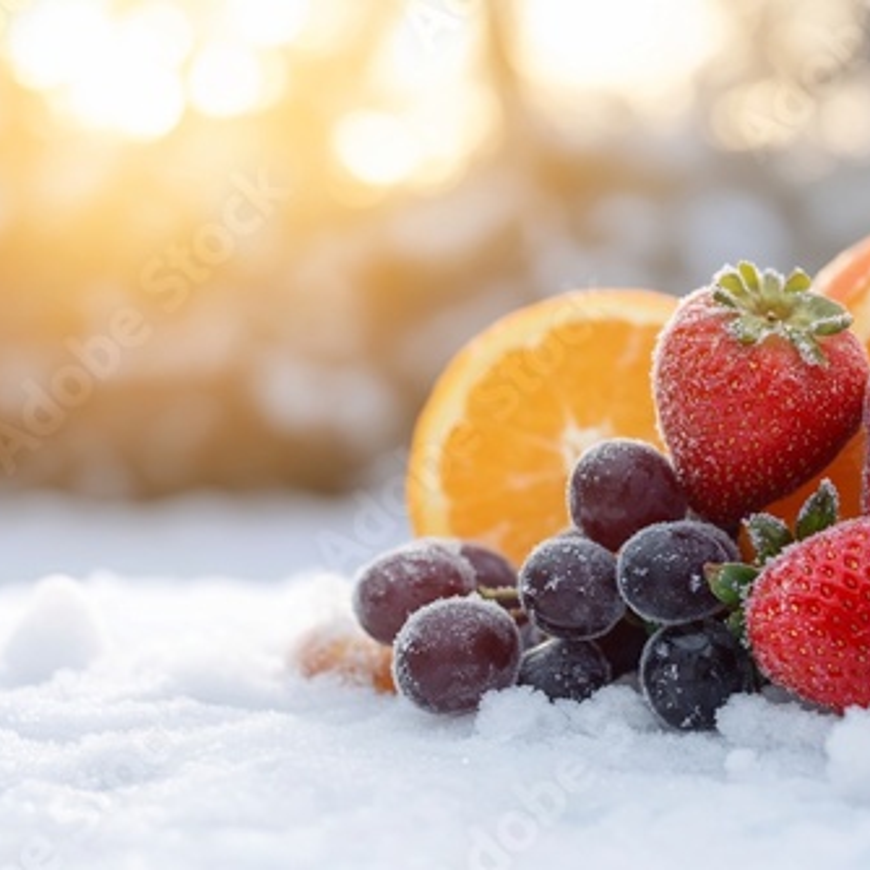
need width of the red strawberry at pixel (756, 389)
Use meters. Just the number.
0.037
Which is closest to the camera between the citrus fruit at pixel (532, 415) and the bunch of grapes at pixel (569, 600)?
bunch of grapes
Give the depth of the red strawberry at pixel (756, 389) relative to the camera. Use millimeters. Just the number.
340
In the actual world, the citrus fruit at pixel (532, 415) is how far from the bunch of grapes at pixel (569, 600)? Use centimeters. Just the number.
9.3
